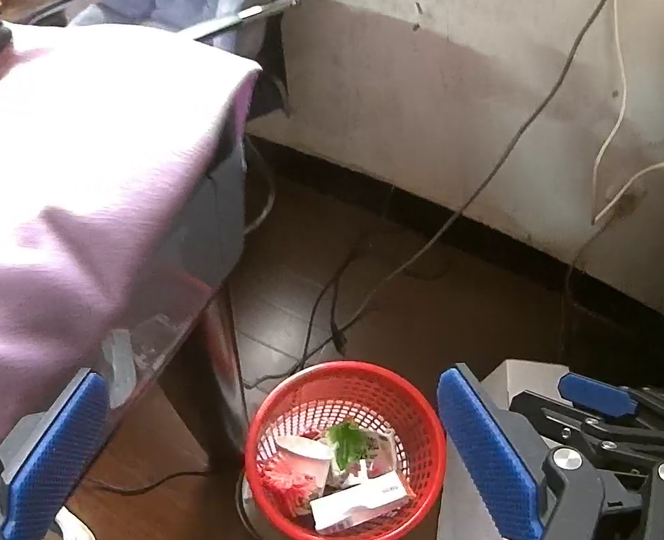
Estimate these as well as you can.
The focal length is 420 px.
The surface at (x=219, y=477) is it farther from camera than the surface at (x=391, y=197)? No
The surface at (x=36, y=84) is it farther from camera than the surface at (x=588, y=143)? No
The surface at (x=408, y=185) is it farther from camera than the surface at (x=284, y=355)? Yes
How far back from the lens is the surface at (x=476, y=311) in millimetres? 963 mm
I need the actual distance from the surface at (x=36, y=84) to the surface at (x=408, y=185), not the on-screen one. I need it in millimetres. 909 mm
